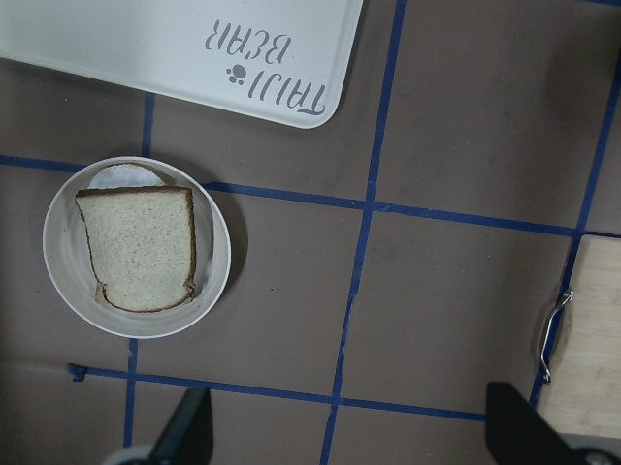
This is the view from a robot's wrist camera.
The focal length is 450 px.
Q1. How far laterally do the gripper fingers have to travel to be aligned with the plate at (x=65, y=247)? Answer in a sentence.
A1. I'd say 0.284 metres to the left.

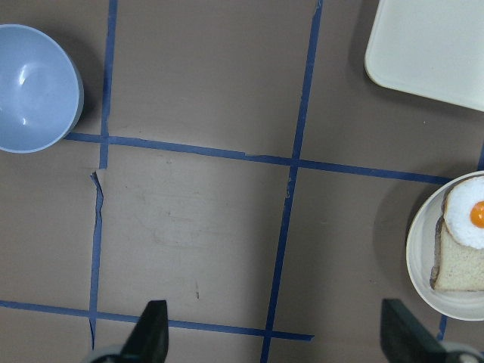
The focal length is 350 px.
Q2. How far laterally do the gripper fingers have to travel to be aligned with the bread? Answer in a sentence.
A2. I'd say 0.263 metres to the right.

